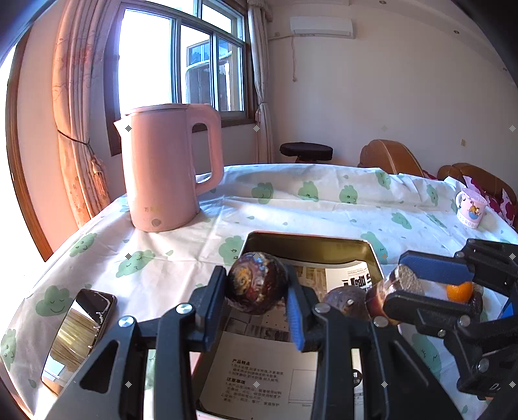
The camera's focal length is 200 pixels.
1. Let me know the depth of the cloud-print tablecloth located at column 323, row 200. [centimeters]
38.8 centimeters
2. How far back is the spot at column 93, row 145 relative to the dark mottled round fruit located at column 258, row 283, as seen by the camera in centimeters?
54.1 centimeters
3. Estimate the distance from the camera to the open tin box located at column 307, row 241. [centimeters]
22.9 centimeters
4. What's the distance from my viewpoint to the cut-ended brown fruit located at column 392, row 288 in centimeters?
8.5 centimeters
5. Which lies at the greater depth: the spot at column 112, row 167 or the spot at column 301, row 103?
the spot at column 301, row 103
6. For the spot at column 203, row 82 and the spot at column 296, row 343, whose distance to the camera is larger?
the spot at column 203, row 82
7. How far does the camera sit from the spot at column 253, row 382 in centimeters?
12.1 centimeters
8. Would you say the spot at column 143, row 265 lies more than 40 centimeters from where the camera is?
nope
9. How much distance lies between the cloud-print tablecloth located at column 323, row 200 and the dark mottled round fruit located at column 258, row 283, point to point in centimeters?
33.4 centimeters
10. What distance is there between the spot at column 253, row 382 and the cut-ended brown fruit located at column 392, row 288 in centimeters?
12.6 centimeters
